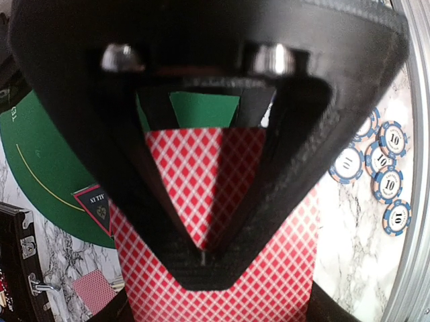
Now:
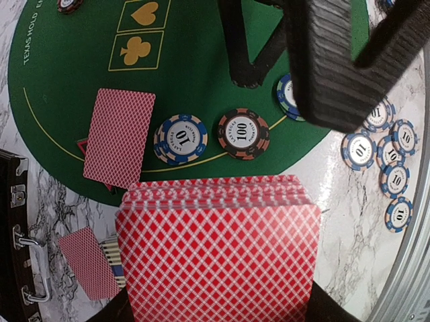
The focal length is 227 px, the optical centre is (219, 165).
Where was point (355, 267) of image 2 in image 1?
[358, 276]
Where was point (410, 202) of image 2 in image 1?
[408, 203]
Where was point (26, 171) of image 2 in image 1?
[32, 223]
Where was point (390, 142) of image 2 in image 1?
[377, 148]
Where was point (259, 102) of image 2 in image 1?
hidden
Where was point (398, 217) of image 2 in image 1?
[397, 221]
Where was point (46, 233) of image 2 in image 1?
[59, 277]
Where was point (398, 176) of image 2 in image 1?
[390, 180]
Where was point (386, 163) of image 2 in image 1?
[376, 170]
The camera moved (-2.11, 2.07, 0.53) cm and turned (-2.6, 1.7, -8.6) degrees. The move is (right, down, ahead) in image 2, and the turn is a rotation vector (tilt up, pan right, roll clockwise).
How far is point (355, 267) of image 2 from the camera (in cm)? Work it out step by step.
In image 1: (358, 276)
Lens distortion: too large to triangulate
Depth ≈ 19.4 cm
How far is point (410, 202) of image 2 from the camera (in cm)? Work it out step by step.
In image 1: (408, 203)
Lens distortion: too large to triangulate
Depth ≈ 18.3 cm
